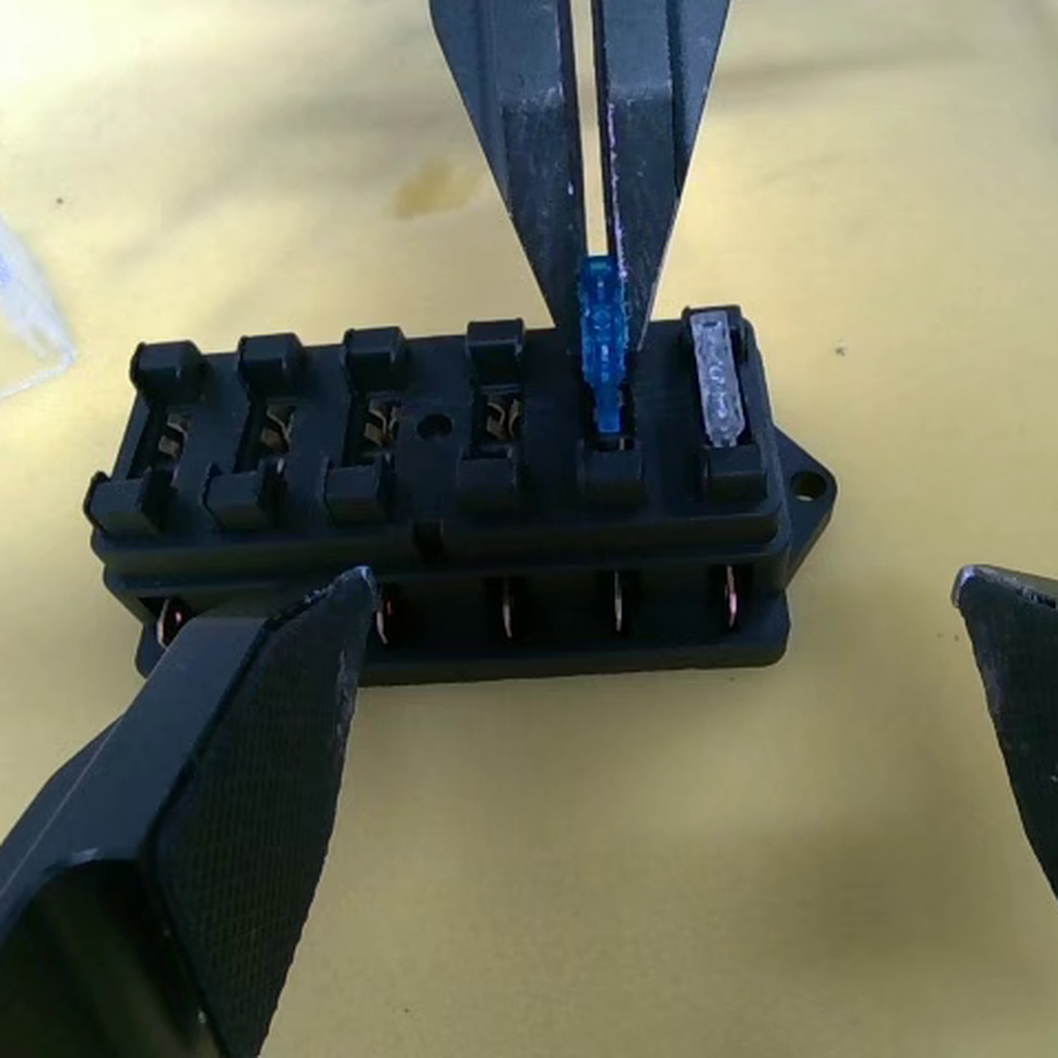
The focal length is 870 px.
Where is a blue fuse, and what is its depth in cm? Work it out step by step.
Position in the image: (600, 331)
Edge pixels: (601, 256), (606, 435)
Apparent span = √((606 − 601)² + (435 − 256)²) = 179 px
Real span ≈ 2.0 cm
Depth = focal length × real span ÷ apparent span = 870 × 2.0 ÷ 179 = 9.7 cm
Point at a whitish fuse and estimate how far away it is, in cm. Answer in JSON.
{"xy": [717, 382], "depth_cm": 10.2}
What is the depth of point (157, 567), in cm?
10.5
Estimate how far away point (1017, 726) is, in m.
0.086
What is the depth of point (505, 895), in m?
0.102
